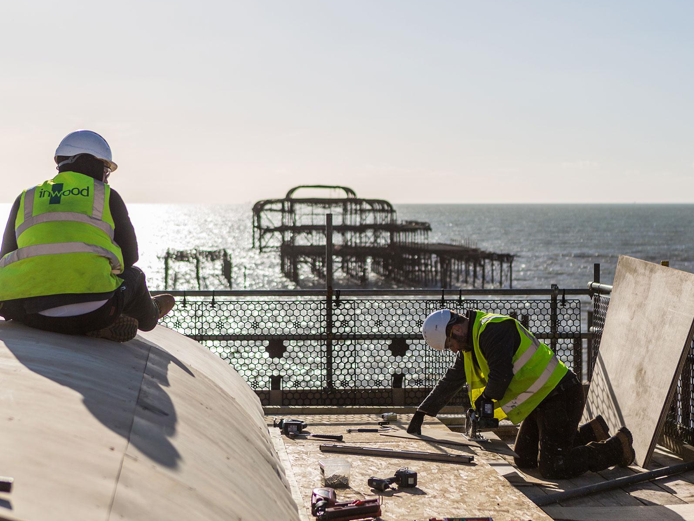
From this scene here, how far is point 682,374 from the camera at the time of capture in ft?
25.4

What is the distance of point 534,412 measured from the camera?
285 inches

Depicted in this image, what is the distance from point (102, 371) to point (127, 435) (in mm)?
798

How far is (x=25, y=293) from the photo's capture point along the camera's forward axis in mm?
4052

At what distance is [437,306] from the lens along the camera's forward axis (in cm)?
971

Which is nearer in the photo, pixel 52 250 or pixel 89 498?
pixel 89 498

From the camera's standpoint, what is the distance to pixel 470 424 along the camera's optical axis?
7.62m

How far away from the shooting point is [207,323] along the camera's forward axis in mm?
9186

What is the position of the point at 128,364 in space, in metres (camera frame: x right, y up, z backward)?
(-1.16, -0.55, -3.88)

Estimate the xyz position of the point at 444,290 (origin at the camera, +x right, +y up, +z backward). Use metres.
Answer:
(1.16, -0.36, -8.87)

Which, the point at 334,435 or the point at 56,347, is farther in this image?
the point at 334,435

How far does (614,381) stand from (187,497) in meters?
6.53

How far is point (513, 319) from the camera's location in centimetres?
672

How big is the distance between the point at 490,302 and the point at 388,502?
17.5ft

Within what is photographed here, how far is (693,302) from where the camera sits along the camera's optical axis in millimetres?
7124

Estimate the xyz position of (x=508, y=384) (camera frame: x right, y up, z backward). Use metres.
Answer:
(1.49, -1.15, -6.90)

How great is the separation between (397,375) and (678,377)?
10.5ft

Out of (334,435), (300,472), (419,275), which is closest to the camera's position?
(300,472)

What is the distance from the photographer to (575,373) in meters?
9.07

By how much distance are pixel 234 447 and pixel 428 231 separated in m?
66.8

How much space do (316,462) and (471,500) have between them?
1.35 meters

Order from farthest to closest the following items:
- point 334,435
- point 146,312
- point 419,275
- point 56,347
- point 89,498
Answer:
point 419,275, point 334,435, point 146,312, point 56,347, point 89,498

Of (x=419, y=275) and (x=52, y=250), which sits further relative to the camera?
(x=419, y=275)
